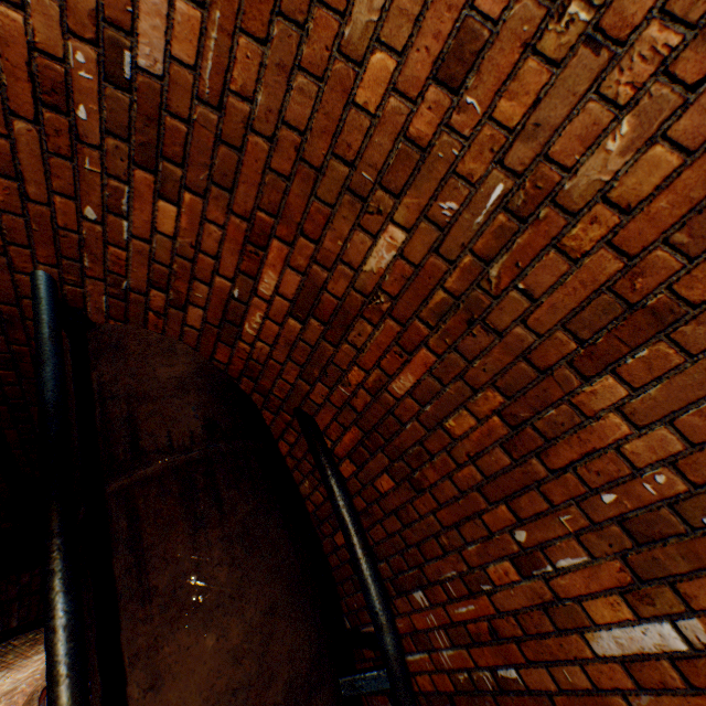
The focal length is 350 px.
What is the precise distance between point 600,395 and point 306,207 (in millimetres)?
1162

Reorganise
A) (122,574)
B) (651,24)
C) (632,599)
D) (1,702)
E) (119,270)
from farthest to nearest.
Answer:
(1,702), (119,270), (122,574), (632,599), (651,24)

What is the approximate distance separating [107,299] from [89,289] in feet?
0.27

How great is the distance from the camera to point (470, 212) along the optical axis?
1.10 metres

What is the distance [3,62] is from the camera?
1084 mm

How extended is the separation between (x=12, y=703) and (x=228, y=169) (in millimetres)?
20060

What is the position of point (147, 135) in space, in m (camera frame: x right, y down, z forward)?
(-0.72, -0.76, 1.23)

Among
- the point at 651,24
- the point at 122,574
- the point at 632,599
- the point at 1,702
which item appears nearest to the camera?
the point at 651,24

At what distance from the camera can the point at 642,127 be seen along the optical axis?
0.83m

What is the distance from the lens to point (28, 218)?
1.44m

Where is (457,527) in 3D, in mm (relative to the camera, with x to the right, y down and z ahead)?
(465, 781, 1576)

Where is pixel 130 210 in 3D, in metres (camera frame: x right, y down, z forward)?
(-0.90, -0.58, 1.43)

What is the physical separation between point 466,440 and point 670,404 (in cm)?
66

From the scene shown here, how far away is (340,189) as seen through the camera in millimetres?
1228

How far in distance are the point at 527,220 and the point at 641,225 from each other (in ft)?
0.88

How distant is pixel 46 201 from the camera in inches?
54.9

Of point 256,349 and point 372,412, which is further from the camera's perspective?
point 256,349

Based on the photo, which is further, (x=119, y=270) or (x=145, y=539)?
(x=119, y=270)

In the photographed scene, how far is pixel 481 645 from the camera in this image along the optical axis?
5.18ft

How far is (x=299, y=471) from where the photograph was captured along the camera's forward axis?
7.44 ft

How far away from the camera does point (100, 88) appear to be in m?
1.14

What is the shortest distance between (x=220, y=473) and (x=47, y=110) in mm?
1486
